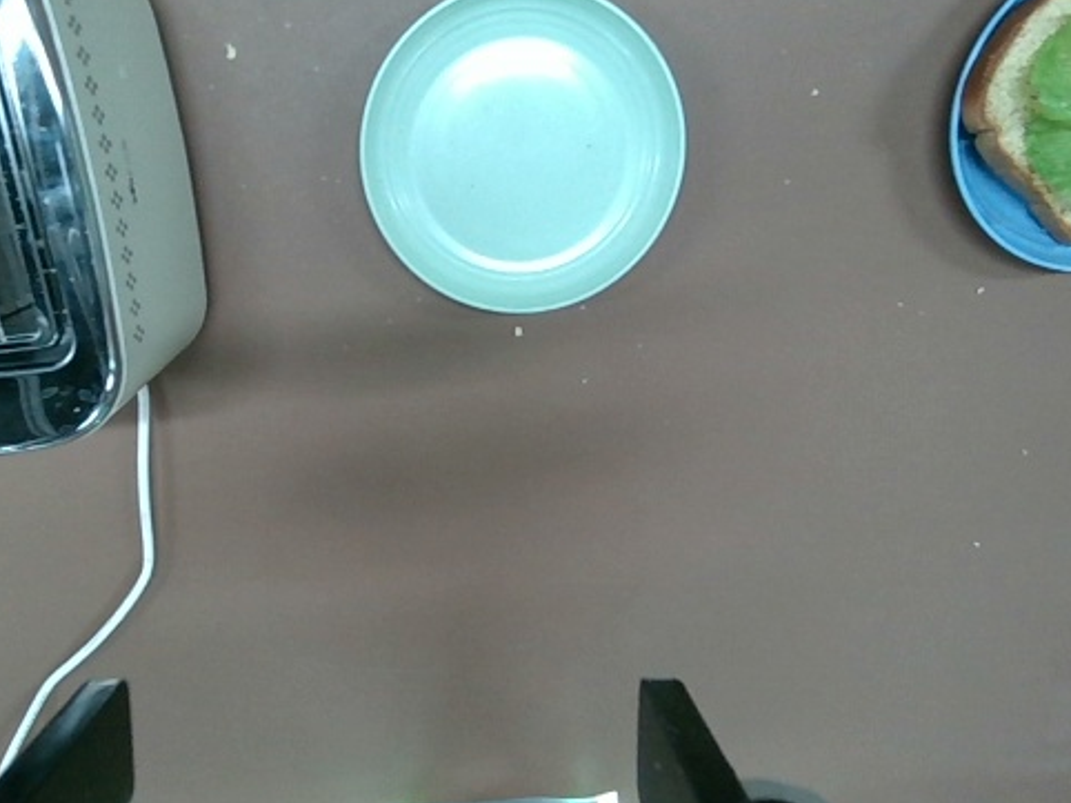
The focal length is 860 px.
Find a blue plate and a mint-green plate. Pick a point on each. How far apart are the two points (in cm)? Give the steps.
Blue plate: at (1001, 207), depth ≈ 55.0 cm
Mint-green plate: at (521, 127), depth ≈ 53.8 cm
Offset in the image plane ≈ 31.4 cm
Depth offset = 55.0 - 53.8 = 1.2 cm
Straight-line distance = sqrt(offset in the image plane^2 + depth offset^2) = sqrt(31.4^2 + 1.2^2) = 31.4 cm
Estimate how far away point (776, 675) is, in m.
0.66
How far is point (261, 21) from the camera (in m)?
0.53
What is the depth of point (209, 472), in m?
0.61
